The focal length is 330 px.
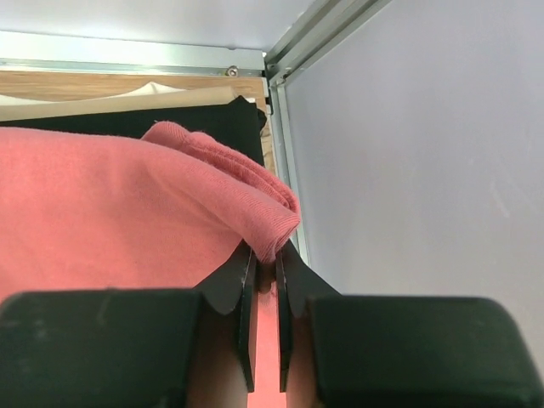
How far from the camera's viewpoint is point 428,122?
217 millimetres

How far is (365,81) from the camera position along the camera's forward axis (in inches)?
10.38

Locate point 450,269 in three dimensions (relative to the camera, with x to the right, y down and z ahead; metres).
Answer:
(0.115, 0.043, 0.215)

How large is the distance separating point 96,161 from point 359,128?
7.86 inches

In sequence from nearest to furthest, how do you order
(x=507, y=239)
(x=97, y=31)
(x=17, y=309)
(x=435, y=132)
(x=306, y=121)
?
(x=17, y=309), (x=507, y=239), (x=435, y=132), (x=97, y=31), (x=306, y=121)

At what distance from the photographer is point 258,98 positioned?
326mm

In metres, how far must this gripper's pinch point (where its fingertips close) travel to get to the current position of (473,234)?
0.132

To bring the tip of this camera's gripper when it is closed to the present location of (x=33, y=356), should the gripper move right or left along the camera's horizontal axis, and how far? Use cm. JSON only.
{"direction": "left", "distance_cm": 2.0}

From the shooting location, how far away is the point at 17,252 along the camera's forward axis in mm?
176

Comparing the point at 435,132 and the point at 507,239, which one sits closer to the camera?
the point at 507,239

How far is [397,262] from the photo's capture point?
10.05 inches

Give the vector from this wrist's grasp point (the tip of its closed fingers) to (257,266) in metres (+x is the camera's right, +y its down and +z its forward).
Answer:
(-0.003, 0.004, -0.031)

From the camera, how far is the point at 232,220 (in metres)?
0.128

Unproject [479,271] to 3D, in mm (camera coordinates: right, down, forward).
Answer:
(124, 41, 197)

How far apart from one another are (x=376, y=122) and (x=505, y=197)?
0.109 metres

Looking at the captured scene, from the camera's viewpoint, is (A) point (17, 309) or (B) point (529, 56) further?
(B) point (529, 56)

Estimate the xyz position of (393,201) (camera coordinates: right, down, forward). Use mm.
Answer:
(91, -1, 253)

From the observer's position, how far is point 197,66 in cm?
31.7

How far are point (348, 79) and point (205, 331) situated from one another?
27.6 centimetres

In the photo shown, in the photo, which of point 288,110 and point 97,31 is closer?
point 97,31

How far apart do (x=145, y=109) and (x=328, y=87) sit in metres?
0.162

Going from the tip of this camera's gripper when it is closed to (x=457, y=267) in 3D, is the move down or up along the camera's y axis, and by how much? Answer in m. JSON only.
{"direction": "down", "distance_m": 0.023}

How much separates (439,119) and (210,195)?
15.8cm

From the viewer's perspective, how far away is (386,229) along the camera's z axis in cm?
26.3

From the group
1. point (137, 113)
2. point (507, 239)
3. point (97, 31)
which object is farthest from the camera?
point (97, 31)

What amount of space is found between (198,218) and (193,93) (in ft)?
0.456

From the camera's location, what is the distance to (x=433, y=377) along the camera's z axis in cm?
3.0
